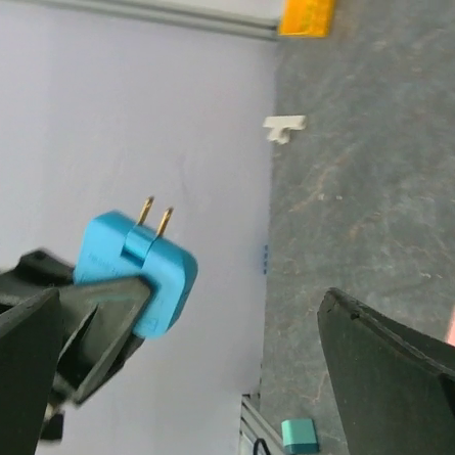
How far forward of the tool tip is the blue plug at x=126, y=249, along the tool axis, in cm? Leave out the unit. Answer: 6.8
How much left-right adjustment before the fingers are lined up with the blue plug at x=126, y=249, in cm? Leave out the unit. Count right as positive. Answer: -3.6
